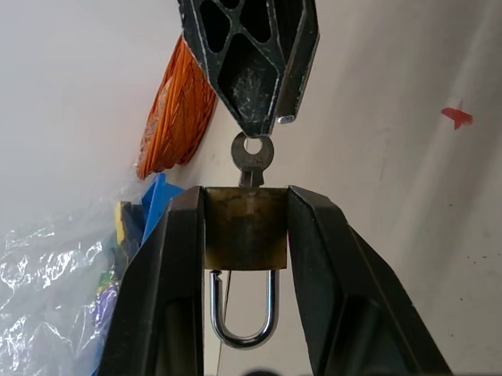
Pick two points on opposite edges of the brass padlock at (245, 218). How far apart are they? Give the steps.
True size ≈ 2.5 cm
Edges: (245, 271), (246, 189)
Size in pixels = √((246 − 245)² + (271 − 189)²) = 82 px
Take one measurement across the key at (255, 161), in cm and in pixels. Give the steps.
True size ≈ 1.2 cm
Edges: (232, 157), (269, 164)
Size in pixels = √((269 − 232)² + (164 − 157)²) = 38 px
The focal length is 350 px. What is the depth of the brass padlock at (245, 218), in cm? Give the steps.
Depth = focal length × true size ÷ size in pixels = 350 × 2.5 ÷ 82 = 10.7 cm
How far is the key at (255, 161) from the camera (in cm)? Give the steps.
Depth = focal length × true size ÷ size in pixels = 350 × 1.2 ÷ 38 = 11.1 cm
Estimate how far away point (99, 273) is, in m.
0.496
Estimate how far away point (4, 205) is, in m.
0.592
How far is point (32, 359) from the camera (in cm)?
46.7
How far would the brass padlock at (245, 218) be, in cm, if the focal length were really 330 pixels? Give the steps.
Depth = focal length × true size ÷ size in pixels = 330 × 2.5 ÷ 82 = 10.1 cm
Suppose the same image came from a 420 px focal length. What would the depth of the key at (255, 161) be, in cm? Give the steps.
Depth = focal length × true size ÷ size in pixels = 420 × 1.2 ÷ 38 = 13.3 cm
